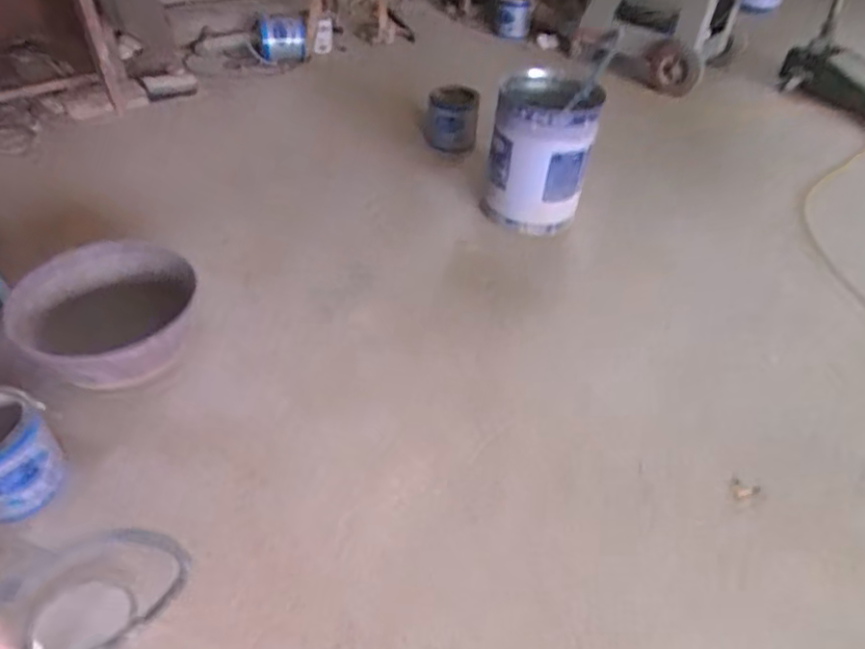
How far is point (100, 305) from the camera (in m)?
1.181
